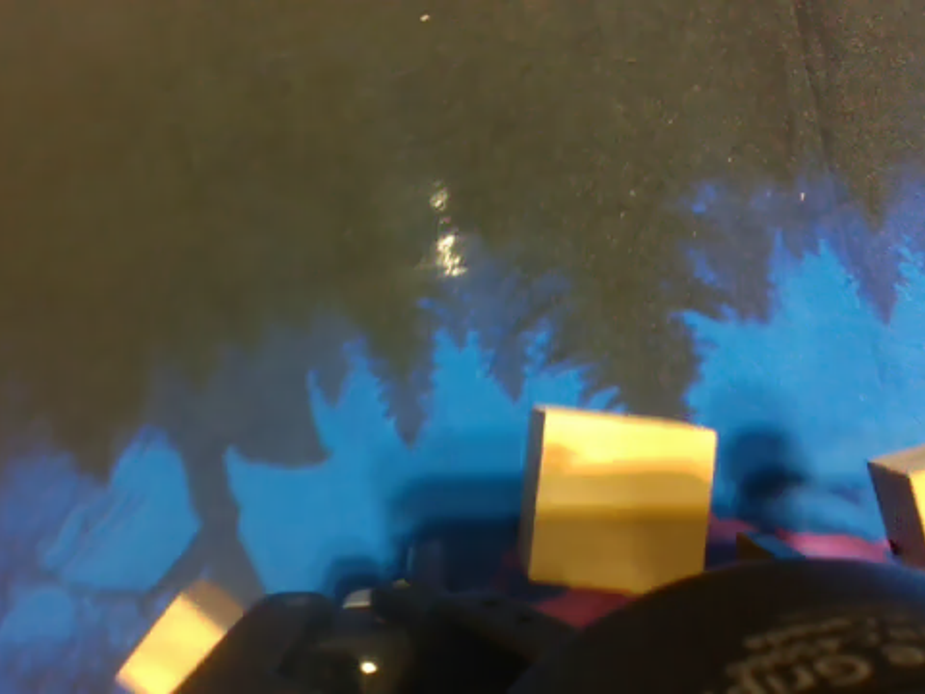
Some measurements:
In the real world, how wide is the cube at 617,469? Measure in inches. 2.1 in.
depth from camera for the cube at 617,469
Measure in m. 0.255 m.
